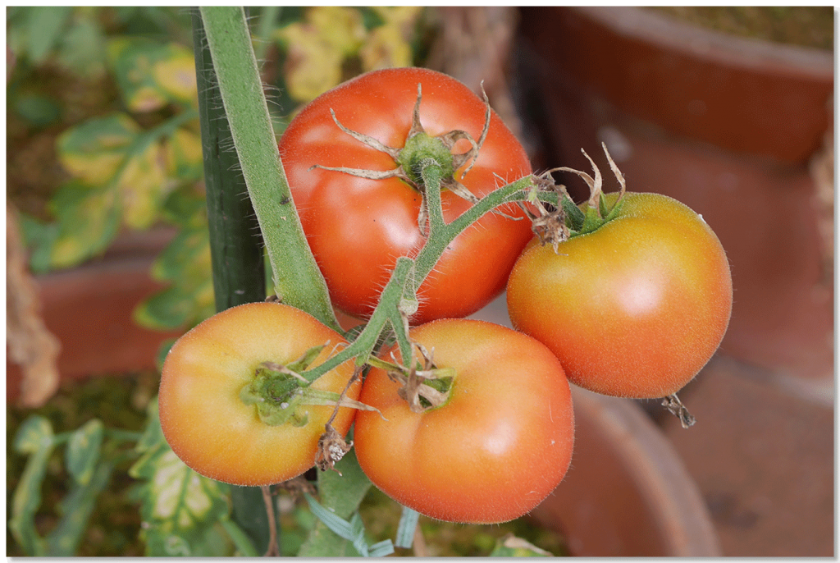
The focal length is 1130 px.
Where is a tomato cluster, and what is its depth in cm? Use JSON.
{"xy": [475, 371], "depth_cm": 31.1}
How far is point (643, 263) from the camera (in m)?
0.322
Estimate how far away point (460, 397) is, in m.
0.310
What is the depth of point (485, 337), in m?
0.315
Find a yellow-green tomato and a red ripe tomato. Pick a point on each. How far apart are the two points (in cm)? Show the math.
Yellow-green tomato: pixel (628, 298), depth ≈ 32.2 cm
Red ripe tomato: pixel (393, 204), depth ≈ 33.6 cm
Difference across the image ≈ 7.3 cm
Depth difference = 33.6 − 32.2 = 1.4 cm
Total distance = √(difference across the image² + depth difference²) = √(7.3² + 1.4²) = 7.4 cm
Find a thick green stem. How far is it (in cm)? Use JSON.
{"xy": [263, 162], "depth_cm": 32.5}
